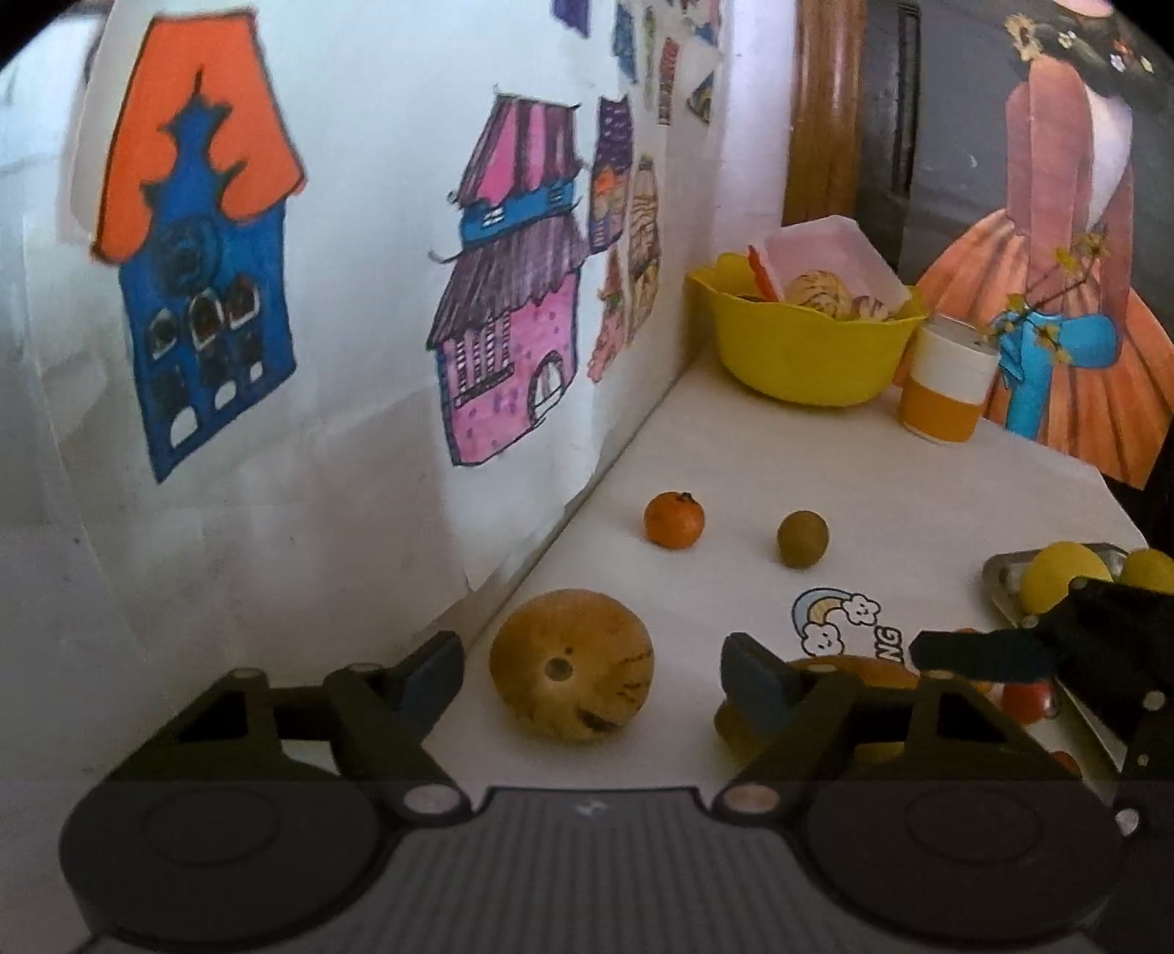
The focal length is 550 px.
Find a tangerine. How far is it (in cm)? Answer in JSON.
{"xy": [673, 519], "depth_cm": 25.6}
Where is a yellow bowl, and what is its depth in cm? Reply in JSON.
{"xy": [808, 346], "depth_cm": 37.1}
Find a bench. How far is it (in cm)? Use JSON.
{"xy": [918, 500], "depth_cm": 32.4}
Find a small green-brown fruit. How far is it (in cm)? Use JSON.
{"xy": [802, 540], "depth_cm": 24.9}
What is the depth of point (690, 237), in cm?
40.4
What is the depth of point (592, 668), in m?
0.154
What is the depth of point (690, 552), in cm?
26.4
